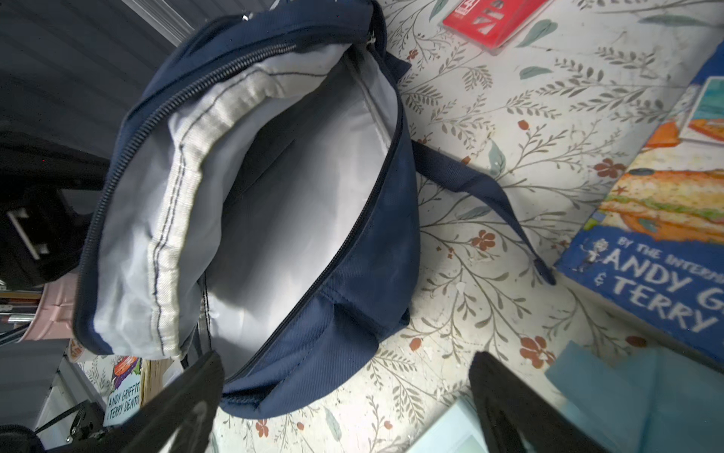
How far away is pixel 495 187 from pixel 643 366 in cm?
12.2

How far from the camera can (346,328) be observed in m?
0.152

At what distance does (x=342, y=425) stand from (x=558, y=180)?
248mm

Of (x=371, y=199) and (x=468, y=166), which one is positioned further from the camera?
(x=468, y=166)

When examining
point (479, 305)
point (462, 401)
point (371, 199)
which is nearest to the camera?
point (371, 199)

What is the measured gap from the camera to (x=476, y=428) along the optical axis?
0.157 m

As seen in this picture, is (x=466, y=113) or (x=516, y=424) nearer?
(x=516, y=424)

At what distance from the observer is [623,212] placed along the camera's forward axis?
0.482ft

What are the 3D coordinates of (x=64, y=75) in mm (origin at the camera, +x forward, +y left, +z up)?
(504, 567, 271)

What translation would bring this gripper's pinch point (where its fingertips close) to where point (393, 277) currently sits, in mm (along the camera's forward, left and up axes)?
(68, -29, 16)

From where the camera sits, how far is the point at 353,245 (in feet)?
0.461

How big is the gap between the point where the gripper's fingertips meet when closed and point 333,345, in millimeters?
57

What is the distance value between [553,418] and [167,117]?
0.153 m

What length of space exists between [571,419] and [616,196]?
119 millimetres

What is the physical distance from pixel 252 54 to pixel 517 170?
0.201 m

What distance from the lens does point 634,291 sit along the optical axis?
0.442ft

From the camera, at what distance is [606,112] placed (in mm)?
183

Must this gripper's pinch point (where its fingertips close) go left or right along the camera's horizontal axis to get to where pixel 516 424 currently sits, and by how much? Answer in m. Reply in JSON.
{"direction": "right", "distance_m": 0.048}

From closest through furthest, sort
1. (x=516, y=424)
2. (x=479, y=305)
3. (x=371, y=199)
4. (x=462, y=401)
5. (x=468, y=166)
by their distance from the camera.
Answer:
1. (x=516, y=424)
2. (x=371, y=199)
3. (x=462, y=401)
4. (x=479, y=305)
5. (x=468, y=166)

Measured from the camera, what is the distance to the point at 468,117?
235 millimetres

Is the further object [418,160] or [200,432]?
[418,160]

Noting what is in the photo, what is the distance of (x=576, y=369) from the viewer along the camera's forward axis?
0.119m

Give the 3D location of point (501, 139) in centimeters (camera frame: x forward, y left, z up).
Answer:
(21.4, -12.9, 6.4)

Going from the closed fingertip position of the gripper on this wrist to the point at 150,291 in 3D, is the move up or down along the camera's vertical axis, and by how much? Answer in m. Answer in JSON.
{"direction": "up", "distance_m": 0.020}

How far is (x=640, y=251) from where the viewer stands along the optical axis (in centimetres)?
13.8

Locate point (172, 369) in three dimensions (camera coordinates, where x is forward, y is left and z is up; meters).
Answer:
(0.334, 0.232, -0.183)

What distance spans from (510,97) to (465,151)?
0.183ft
